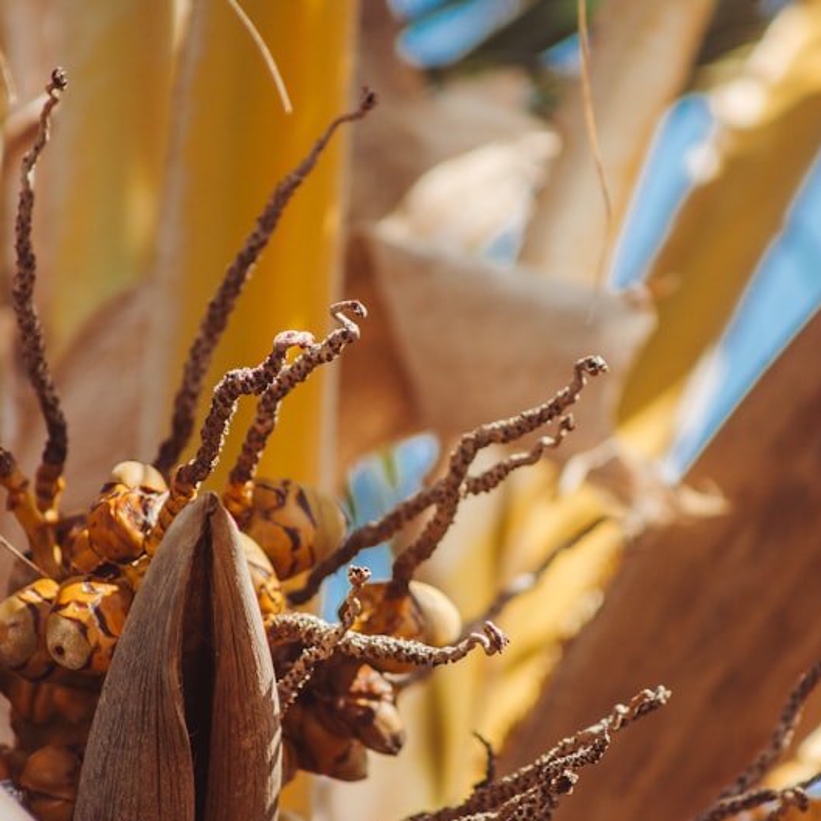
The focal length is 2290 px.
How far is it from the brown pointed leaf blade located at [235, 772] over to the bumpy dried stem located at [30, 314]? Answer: 225 mm
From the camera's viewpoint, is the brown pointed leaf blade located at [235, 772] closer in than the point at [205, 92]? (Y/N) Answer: Y
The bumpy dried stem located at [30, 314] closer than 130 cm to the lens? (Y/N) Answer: Y
